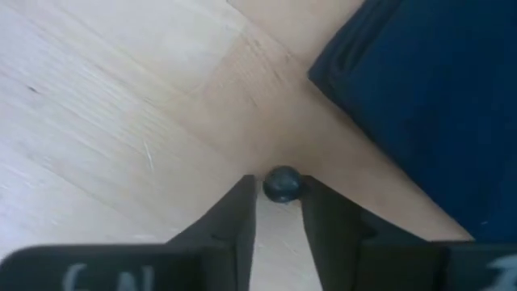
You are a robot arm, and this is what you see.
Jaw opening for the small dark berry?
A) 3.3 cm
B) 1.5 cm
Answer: B) 1.5 cm
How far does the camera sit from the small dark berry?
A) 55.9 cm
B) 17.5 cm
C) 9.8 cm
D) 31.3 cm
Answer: C) 9.8 cm
